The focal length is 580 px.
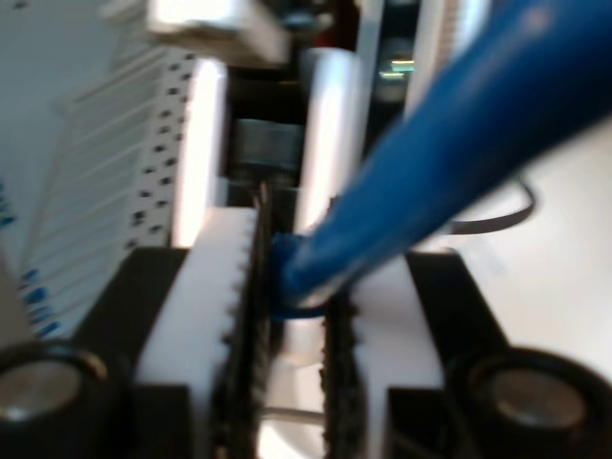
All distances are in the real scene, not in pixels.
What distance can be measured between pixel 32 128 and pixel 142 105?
585 millimetres

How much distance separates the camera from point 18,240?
116.38 inches

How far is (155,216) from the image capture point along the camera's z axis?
2979 mm

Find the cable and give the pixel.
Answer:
[449, 153]

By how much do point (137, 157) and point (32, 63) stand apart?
771mm

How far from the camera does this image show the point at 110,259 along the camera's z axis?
2.941 meters

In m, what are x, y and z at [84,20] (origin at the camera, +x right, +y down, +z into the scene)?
(-1.233, -1.118, 3.170)

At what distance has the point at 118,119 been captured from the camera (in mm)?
3110

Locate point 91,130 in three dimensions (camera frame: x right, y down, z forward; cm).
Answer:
(-116.8, -51.1, 308.8)

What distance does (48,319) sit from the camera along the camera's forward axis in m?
2.833

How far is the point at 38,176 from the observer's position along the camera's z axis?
3.048 m

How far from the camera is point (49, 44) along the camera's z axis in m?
3.160

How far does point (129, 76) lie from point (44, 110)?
0.480 m

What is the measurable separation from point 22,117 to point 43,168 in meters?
0.317

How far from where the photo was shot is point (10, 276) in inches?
114.21
